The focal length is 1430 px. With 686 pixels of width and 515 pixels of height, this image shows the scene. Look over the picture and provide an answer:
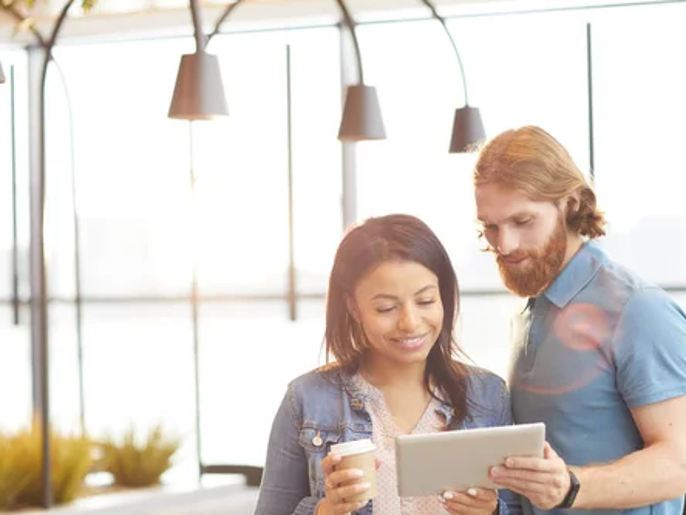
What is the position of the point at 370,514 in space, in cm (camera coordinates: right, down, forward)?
(5, 47, 263)

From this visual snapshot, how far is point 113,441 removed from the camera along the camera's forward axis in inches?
288

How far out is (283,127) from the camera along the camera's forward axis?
391 inches

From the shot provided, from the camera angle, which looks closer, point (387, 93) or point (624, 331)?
point (624, 331)

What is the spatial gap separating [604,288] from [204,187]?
7698mm

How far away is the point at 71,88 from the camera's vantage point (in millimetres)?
10991

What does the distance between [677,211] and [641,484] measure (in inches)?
261

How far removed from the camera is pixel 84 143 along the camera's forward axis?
11.0m

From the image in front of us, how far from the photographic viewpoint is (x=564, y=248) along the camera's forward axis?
2797 millimetres

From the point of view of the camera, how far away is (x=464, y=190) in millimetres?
9565

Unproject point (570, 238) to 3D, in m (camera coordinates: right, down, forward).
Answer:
(0.45, -0.04, 2.83)

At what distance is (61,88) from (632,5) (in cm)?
438

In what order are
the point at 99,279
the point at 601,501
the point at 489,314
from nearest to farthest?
the point at 601,501 < the point at 489,314 < the point at 99,279

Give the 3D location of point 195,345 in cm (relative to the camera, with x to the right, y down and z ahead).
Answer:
(-92, 55, 895)

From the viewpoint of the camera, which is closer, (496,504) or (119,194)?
(496,504)

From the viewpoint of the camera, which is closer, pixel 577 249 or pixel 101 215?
pixel 577 249

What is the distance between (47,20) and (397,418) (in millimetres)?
7809

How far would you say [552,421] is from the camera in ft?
8.89

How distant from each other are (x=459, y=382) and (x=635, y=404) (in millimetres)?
334

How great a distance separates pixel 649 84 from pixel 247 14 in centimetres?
265

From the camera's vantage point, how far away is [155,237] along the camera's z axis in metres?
11.6

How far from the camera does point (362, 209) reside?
31.9ft

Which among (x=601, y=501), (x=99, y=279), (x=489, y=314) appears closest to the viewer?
(x=601, y=501)
